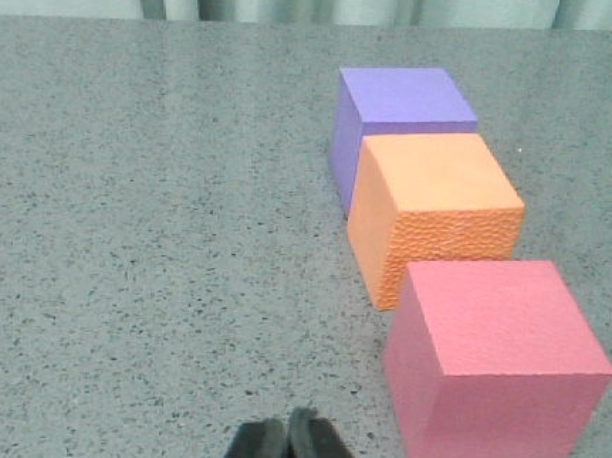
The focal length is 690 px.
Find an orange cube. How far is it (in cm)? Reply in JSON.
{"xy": [435, 197], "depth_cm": 30.4}
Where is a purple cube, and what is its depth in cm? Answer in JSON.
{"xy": [382, 98], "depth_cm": 37.0}
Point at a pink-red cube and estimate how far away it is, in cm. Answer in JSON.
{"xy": [499, 367], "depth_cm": 23.2}
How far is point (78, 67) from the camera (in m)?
0.50
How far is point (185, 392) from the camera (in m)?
0.29
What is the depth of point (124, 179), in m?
0.40
